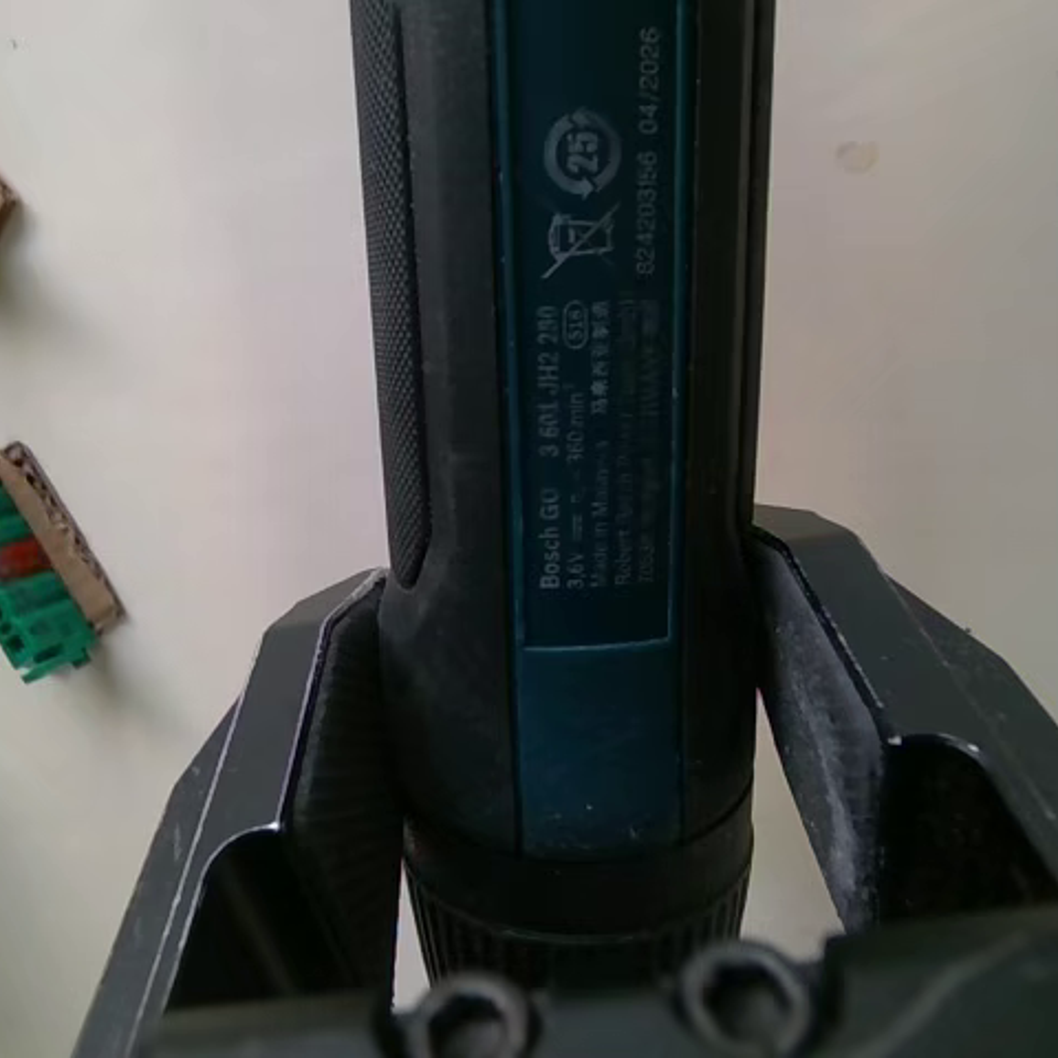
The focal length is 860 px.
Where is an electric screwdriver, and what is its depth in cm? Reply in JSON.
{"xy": [563, 153], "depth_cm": 6.1}
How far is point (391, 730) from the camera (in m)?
0.082
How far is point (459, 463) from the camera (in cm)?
6.8
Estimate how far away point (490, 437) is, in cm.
6.7
